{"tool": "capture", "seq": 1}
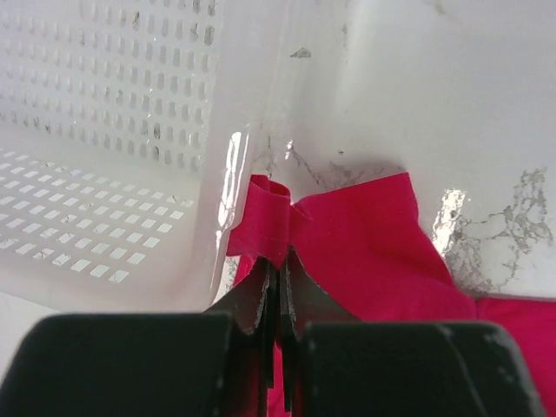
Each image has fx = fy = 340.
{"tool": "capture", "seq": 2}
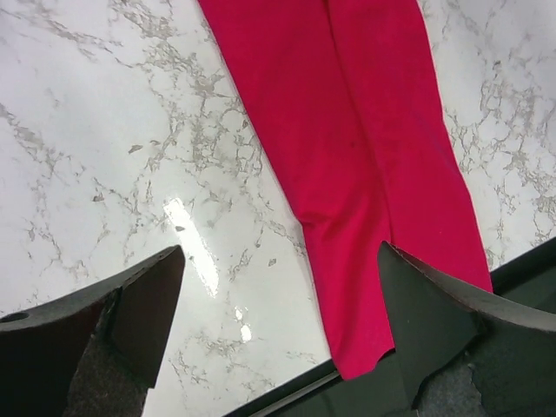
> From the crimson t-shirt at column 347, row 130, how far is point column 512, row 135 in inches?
8.2
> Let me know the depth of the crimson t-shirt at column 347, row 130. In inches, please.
14.0
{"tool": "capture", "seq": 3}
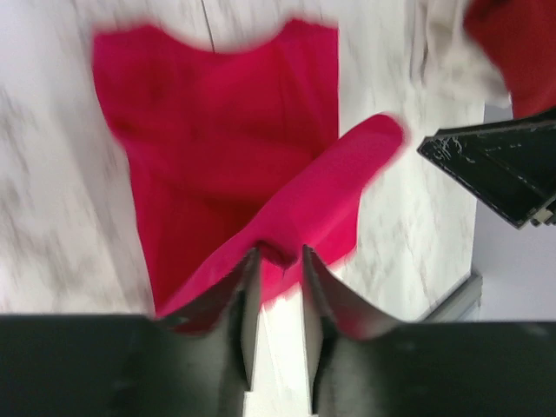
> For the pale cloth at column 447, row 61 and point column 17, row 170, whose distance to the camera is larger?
pale cloth at column 447, row 61
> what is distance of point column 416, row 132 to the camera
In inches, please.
18.8
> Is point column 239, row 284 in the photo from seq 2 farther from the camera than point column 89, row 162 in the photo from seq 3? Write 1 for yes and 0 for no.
1
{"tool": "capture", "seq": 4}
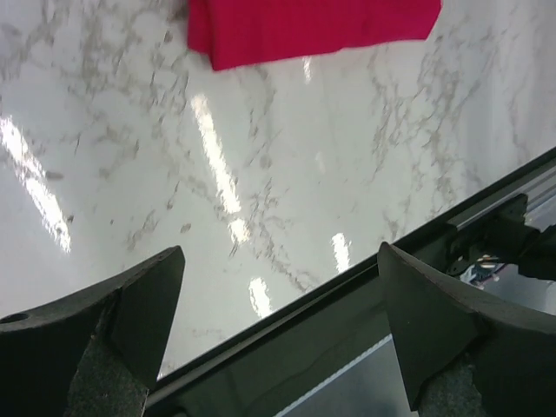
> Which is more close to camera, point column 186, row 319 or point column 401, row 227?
point column 186, row 319
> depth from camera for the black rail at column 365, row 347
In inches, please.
18.9
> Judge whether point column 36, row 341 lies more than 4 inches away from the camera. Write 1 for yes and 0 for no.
0
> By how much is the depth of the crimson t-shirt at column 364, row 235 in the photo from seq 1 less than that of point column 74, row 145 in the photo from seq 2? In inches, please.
4.7
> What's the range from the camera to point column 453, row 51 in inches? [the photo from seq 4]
15.5
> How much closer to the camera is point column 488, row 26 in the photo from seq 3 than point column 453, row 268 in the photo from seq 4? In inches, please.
5.8
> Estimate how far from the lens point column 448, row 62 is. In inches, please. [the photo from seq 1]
7.2
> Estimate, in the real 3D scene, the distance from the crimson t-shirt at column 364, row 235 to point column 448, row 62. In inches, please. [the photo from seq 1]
4.2
